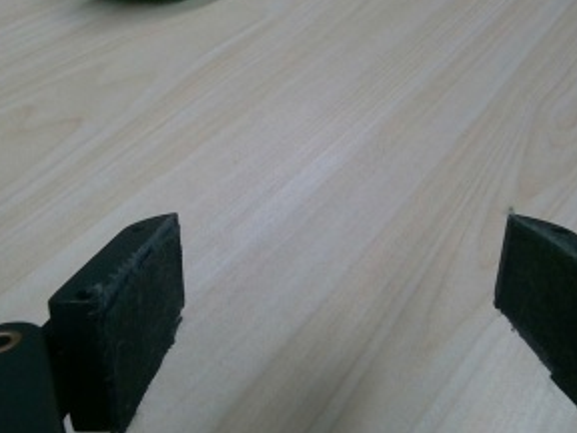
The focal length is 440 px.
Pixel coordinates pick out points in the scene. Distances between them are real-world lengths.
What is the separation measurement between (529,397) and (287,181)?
0.115 meters

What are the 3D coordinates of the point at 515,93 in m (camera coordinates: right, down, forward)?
(0.115, -0.062, 0.214)

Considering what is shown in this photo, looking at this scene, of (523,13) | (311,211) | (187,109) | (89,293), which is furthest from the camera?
(523,13)

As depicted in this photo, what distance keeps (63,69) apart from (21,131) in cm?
4.0

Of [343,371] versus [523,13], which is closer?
[343,371]

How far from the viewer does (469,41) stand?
23.5cm

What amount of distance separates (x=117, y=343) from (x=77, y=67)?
0.603 feet

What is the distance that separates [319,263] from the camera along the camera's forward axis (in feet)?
0.525

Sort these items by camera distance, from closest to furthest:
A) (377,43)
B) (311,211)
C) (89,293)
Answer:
1. (89,293)
2. (311,211)
3. (377,43)

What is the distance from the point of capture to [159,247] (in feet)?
0.282

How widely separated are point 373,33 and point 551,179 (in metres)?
0.119

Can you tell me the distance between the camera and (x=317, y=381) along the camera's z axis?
13.8 cm

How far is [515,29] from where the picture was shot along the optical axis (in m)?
0.243

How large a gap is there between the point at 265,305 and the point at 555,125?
16.4cm

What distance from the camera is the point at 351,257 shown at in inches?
6.37

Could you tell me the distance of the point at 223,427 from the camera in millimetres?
130

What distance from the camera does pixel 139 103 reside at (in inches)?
7.84

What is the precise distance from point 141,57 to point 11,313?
0.433 feet

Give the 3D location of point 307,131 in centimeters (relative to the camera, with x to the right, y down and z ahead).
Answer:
(0.9, -3.8, 19.4)

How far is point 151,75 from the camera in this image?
20.9cm

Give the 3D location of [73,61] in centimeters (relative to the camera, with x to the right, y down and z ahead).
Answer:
(-10.4, -7.5, 21.2)

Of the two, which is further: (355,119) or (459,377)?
(355,119)

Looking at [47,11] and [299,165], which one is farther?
[47,11]
